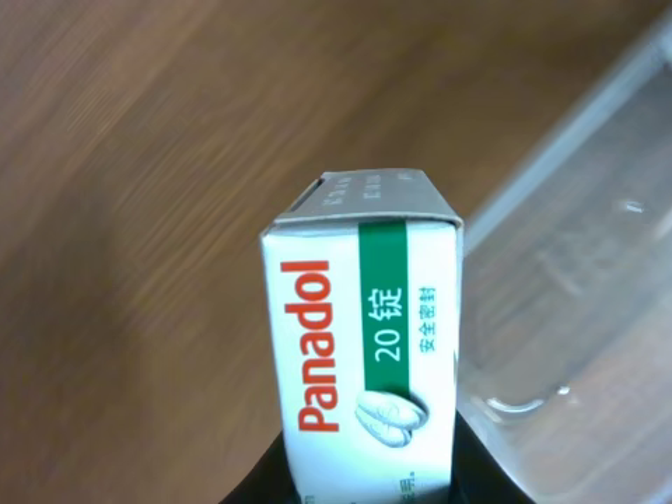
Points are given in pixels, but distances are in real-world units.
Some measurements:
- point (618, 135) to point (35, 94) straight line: 14 inches
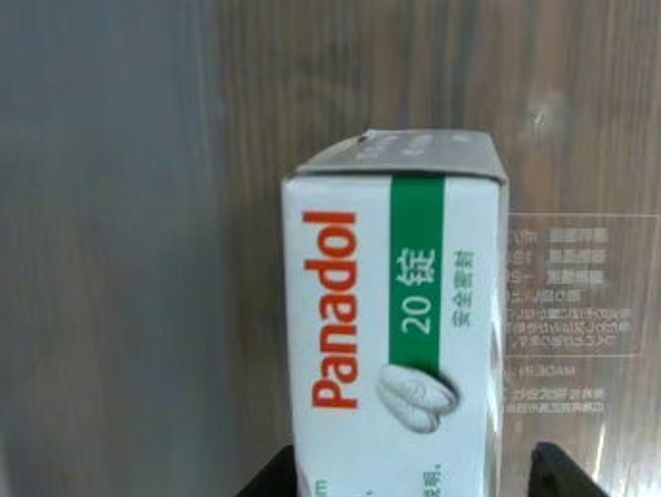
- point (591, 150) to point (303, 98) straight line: 2 inches
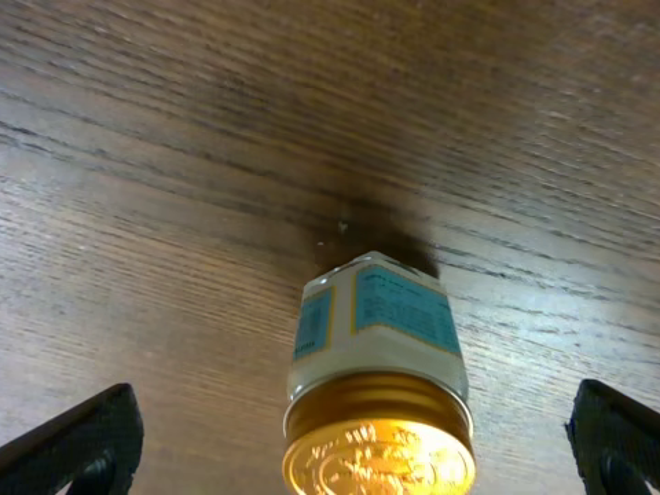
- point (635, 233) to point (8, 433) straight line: 9 inches
